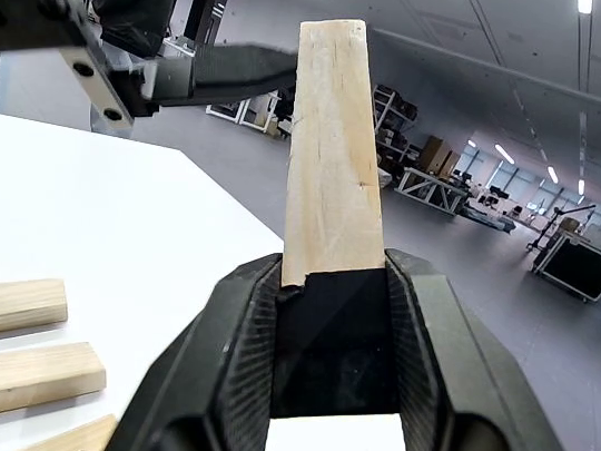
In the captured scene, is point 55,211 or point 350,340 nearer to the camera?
point 350,340

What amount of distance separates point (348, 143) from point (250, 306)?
0.069 metres

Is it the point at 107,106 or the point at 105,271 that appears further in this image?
the point at 105,271

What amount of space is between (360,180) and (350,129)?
0.073 ft

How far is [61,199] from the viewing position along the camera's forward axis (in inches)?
18.97

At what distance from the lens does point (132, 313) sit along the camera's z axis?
345 mm

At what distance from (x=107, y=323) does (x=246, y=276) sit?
30.8cm

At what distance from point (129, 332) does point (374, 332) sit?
309mm

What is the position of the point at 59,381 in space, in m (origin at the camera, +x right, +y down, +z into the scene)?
(-0.162, 0.105, 0.234)

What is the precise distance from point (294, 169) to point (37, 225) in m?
0.424

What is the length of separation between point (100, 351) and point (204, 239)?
0.855ft

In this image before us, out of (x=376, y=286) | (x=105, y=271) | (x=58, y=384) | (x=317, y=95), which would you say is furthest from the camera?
(x=105, y=271)

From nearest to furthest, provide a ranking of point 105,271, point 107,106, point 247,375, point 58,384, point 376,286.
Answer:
point 247,375
point 376,286
point 107,106
point 58,384
point 105,271

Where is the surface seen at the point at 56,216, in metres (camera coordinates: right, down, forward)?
(-0.301, -0.010, 0.442)

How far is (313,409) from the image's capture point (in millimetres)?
75

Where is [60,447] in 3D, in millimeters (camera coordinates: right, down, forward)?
(-134, 124, 192)

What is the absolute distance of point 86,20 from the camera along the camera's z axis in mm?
116

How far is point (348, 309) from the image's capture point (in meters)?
0.084

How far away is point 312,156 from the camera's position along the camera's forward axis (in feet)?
0.371

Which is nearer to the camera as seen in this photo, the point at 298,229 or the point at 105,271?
the point at 298,229

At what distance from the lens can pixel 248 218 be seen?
26.87 inches

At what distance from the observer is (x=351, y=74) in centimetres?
13.0

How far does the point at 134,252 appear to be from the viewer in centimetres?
44.0
